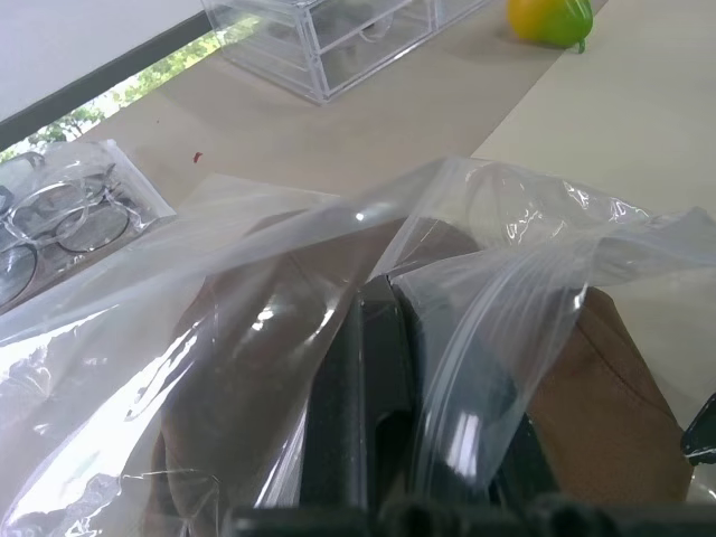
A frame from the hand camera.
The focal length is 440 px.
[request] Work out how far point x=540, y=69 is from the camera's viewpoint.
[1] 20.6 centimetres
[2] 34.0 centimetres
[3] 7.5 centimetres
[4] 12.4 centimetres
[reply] [2]
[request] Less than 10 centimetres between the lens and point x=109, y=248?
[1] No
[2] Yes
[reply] [1]
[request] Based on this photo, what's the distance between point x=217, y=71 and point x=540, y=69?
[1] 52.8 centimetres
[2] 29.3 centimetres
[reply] [2]
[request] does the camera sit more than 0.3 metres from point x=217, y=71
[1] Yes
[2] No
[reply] [1]
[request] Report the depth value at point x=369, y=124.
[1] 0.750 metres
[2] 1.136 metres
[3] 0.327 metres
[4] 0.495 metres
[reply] [3]
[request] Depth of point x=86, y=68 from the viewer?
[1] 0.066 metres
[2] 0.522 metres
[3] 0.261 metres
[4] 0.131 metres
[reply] [2]
